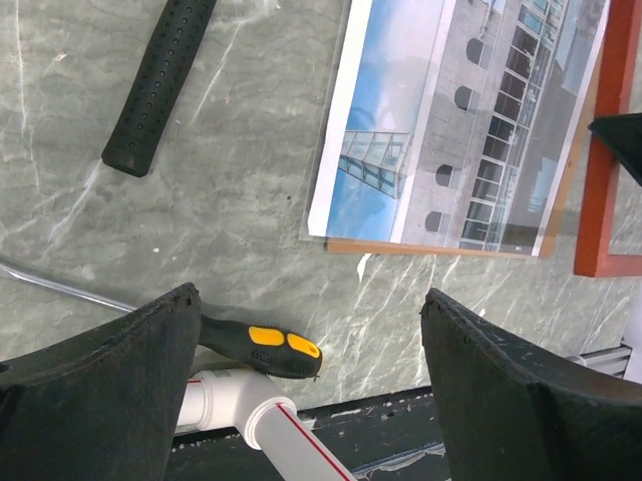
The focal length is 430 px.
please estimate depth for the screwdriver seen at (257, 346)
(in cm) Close to 25.6 centimetres.
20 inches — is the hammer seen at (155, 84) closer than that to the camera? Yep
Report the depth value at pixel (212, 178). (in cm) Estimated at 24.0 centimetres.
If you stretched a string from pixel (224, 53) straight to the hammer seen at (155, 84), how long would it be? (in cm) 4.6 centimetres
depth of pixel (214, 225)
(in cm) It's about 24.8 centimetres away.
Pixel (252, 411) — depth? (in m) Approximately 0.238 metres.
